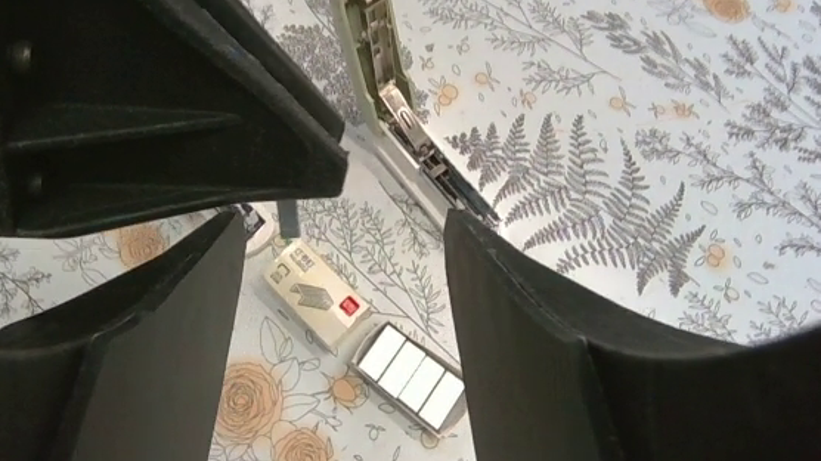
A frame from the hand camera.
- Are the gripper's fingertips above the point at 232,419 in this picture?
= yes
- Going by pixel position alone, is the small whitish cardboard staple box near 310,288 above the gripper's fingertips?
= no
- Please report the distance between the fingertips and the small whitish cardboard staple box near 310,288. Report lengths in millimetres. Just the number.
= 168
